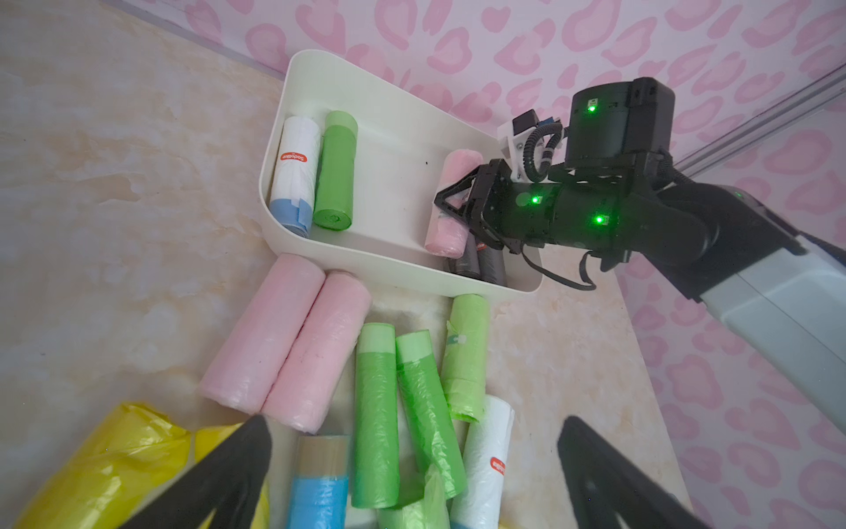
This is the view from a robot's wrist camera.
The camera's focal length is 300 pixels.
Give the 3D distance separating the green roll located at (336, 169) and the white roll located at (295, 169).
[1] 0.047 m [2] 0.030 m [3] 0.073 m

1

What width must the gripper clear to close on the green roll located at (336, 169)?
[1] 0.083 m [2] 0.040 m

2

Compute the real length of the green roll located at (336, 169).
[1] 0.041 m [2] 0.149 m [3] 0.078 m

2

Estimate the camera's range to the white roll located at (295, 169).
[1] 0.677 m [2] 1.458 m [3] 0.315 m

3

